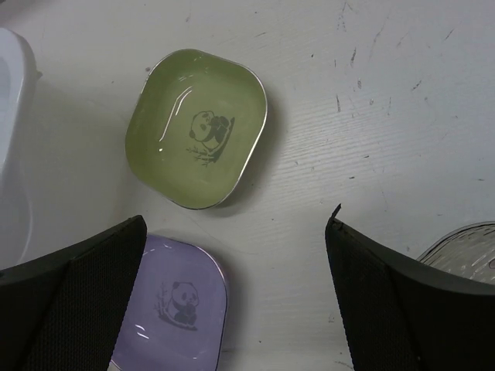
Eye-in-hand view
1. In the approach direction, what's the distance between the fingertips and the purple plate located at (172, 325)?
10 mm
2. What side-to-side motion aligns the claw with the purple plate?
74 mm left
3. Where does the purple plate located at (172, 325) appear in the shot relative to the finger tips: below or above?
below
